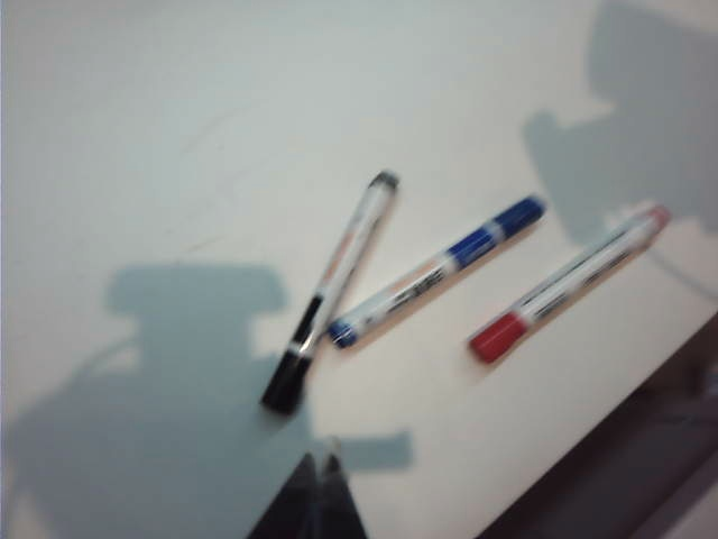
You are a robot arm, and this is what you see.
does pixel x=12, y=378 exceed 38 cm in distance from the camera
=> Nope.
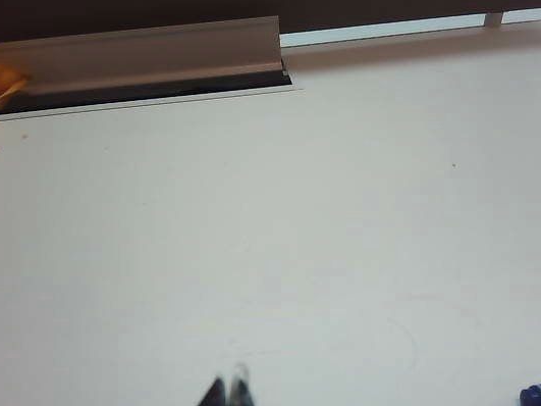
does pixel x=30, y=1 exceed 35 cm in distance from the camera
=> Yep.
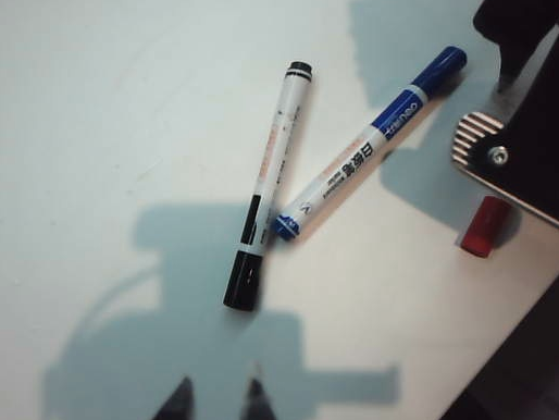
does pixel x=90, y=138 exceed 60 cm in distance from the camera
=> Nope.
